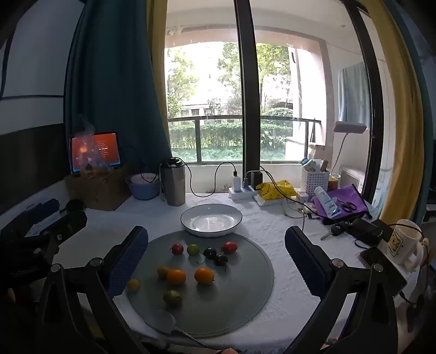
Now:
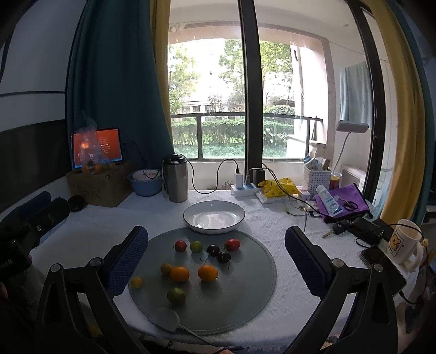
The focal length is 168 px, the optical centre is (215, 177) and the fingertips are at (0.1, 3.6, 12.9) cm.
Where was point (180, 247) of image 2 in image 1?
[177, 250]
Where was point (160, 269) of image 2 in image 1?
[157, 272]
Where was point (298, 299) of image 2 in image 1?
[295, 301]
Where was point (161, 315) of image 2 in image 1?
[157, 317]
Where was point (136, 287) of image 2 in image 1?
[133, 289]
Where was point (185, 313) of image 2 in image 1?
[181, 315]
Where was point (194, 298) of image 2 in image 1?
[191, 300]
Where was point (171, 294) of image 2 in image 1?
[167, 296]
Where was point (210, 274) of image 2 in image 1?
[206, 277]
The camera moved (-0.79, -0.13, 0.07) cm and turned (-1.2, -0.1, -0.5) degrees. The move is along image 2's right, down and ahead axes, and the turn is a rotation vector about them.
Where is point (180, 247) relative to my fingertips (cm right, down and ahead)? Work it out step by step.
In image 1: (177, 250)
Lens distortion: small
With the camera's turn undone = (177, 250) rotated by (1.2, 0.1, 0.5) degrees = (177, 245)
Parallax in x = 177 - 180 = -3 px, too small to triangulate
Depth ≈ 35.4 cm
Right of the camera ≈ -7.9 cm
Down from the camera ≈ 15.8 cm
Offset = (right, down, depth) - fingertips = (-7.9, 15.8, 35.4) - (0.1, 3.6, 12.9) = (-8.0, 12.2, 22.5) cm
Between the fingers? no
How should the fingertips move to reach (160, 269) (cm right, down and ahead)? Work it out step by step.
In image 1: (157, 272)
Lens distortion: too large to triangulate
Depth ≈ 29.2 cm
Right of the camera ≈ -11.2 cm
Down from the camera ≈ 18.6 cm
Offset = (right, down, depth) - fingertips = (-11.2, 18.6, 29.2) - (0.1, 3.6, 12.9) = (-11.3, 15.0, 16.3) cm
Between the fingers? no
